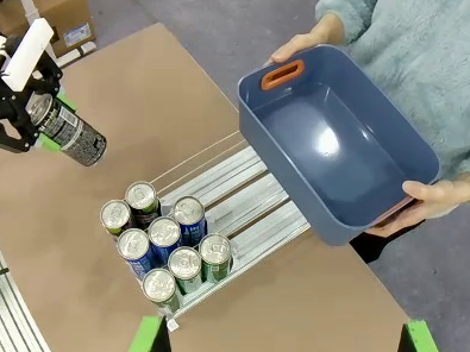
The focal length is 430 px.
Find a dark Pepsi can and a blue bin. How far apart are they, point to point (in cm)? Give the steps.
Dark Pepsi can: pixel (164, 232), depth ≈ 66.0 cm
Blue bin: pixel (331, 137), depth ≈ 70.3 cm
Gap in the image plane ≈ 30.9 cm
Depth gap = 70.3 - 66.0 = 4.3 cm
Straight-line distance = √(gap in the image plane² + depth gap²) = √(30.9² + 4.3²) = 31.2 cm
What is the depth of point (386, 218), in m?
0.62
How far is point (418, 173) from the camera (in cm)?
65.4
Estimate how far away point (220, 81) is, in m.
2.05
